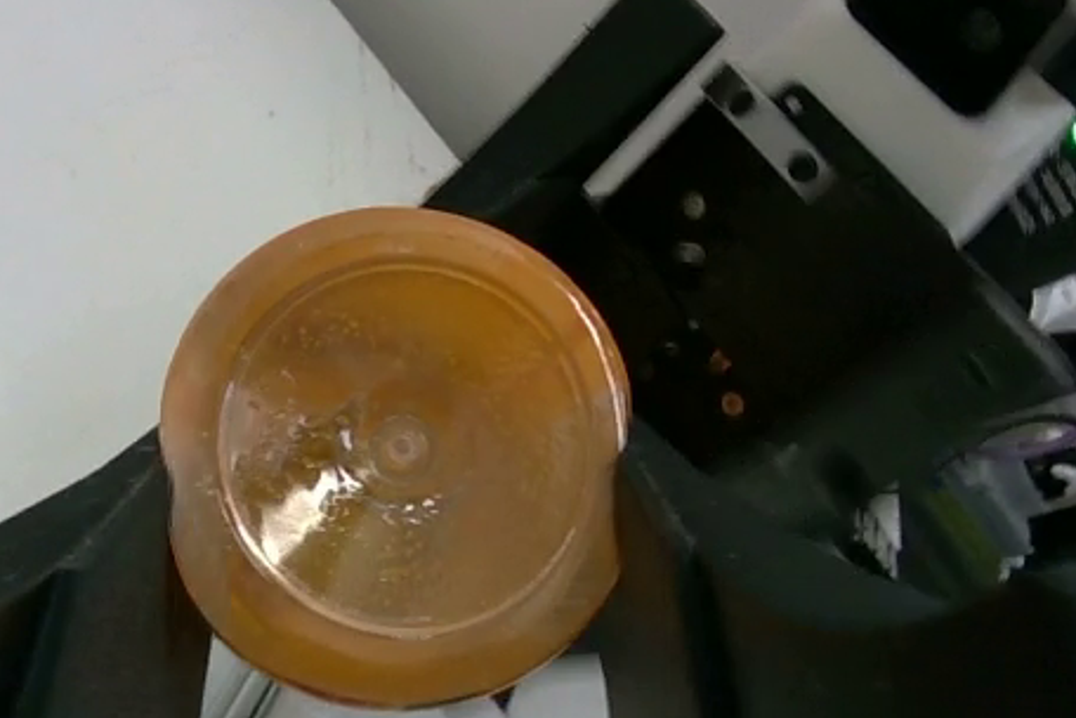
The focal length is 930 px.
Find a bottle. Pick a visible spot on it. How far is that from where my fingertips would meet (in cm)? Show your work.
Where the fingertips would meet: pixel (408, 424), depth ≈ 14.9 cm
Bottle: pixel (395, 402), depth ≈ 13.0 cm
Ahead = object depth - fingertip depth = 13.0 - 14.9 = -1.9 cm
Right of the fingertips ≈ -0.1 cm
Down from the fingertips ≈ -0.5 cm
Straight-line distance = sqrt(ahead^2 + right^2 + down^2) = sqrt((-1.9)^2 + (-0.1)^2 + (-0.5)^2) = 2.0 cm
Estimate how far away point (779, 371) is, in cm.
20.1
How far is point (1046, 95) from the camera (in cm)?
17.8
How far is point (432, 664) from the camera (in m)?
0.111
